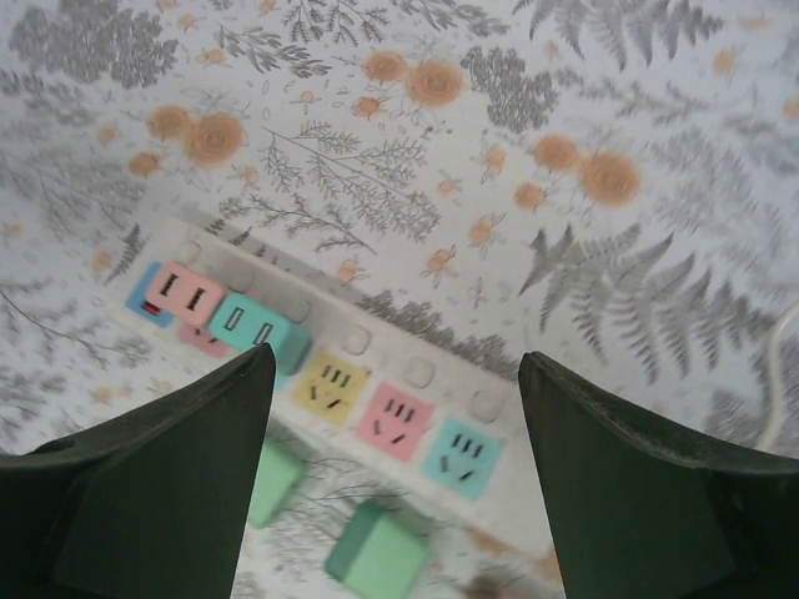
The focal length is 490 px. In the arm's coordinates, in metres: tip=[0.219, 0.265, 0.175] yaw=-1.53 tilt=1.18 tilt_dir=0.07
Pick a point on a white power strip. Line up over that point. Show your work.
White power strip: pixel (442, 431)
Where the gripper would land: (417, 403)
Gap right in the picture ~ 0.014 m
Gap up in the picture ~ -0.015 m
Picture right, in the arm's axes = (cos(yaw), sin(yaw)) = (cos(-1.53), sin(-1.53)) = (0.041, -0.999)
Picture up, in the arm's axes = (-sin(yaw), cos(yaw)) = (0.999, 0.041)
Move = gap right * picture right + gap up * picture up = 0.014 * (0.041, -0.999) + (-0.015) * (0.999, 0.041) = (-0.014, -0.015) m
Target = tip + move = (0.219, 0.265) + (-0.014, -0.015) = (0.205, 0.250) m
Length of the move = sqrt((-0.014)**2 + (-0.015)**2) = 0.021 m
Lined up before moving (within 0.02 m)? 0.021 >= 0.02, so no
